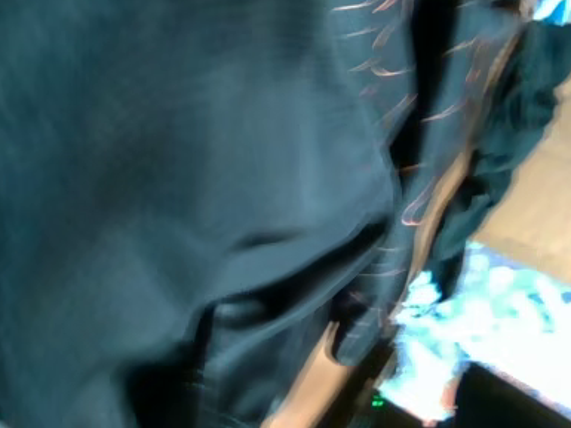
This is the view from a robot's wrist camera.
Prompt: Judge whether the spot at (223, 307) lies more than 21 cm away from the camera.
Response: no

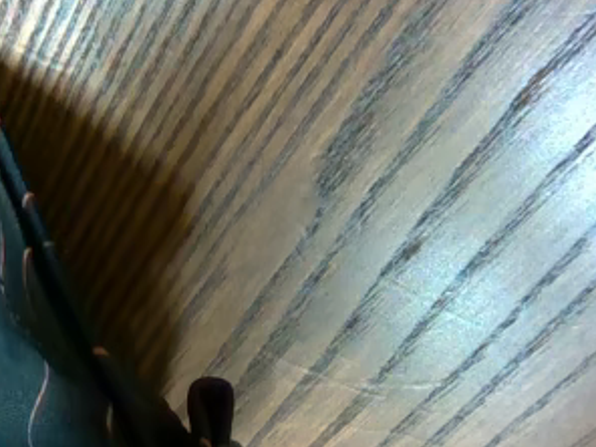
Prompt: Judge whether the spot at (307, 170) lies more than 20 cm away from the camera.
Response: no

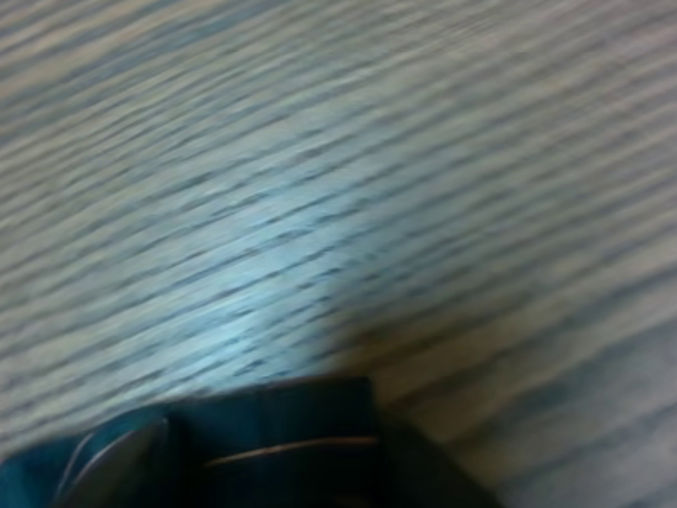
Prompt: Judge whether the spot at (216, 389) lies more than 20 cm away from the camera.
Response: no

